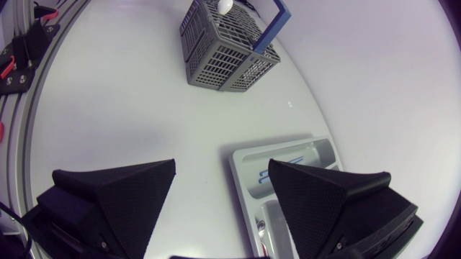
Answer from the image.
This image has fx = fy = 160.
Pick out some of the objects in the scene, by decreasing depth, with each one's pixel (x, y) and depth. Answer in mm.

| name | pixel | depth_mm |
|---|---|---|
| white spoon | [224, 6] | 250 |
| gray plastic cutlery basket | [229, 52] | 241 |
| metal spoon | [261, 224] | 225 |

